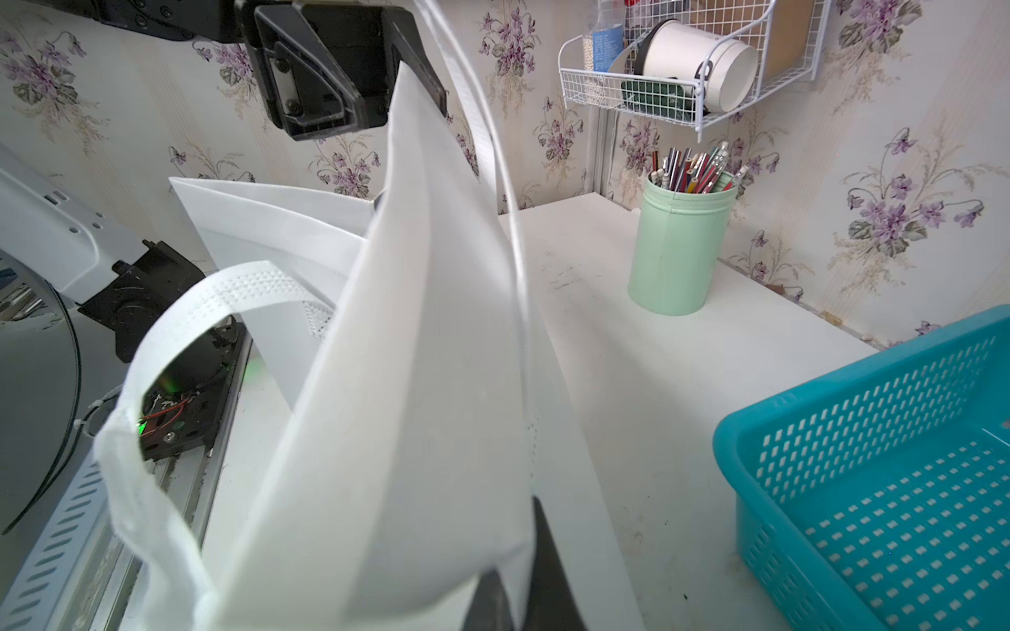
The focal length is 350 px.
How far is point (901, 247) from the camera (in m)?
0.410
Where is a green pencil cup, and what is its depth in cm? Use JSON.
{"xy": [682, 222], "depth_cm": 40.8}
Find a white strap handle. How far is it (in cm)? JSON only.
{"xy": [250, 285], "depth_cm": 13.0}
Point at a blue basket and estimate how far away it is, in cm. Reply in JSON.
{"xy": [864, 465], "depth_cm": 29.6}
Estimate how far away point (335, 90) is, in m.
0.189
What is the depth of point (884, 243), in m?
0.423
